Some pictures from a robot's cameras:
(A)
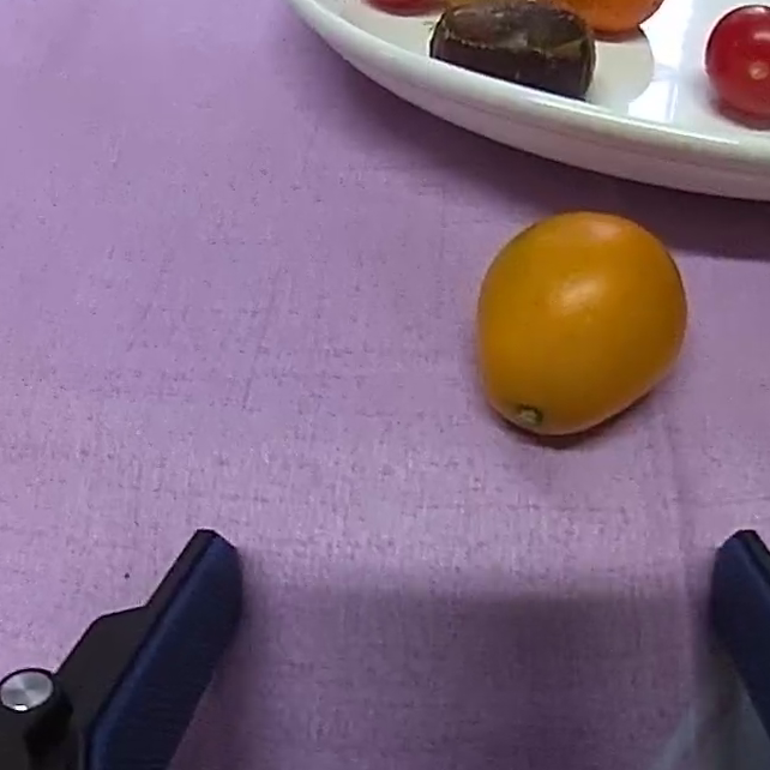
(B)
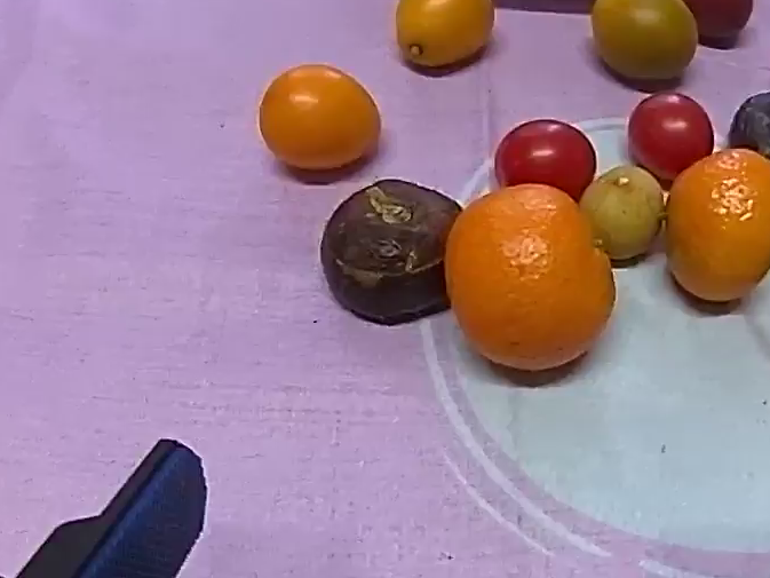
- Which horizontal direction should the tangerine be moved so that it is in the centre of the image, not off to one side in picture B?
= left
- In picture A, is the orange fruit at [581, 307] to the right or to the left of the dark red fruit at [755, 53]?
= left
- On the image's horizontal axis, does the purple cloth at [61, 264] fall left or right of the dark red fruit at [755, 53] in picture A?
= left
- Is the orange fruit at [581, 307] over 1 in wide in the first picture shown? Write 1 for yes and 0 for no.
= 1
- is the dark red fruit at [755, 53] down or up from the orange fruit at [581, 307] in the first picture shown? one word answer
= up
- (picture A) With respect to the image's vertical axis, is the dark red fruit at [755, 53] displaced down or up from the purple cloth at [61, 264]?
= up
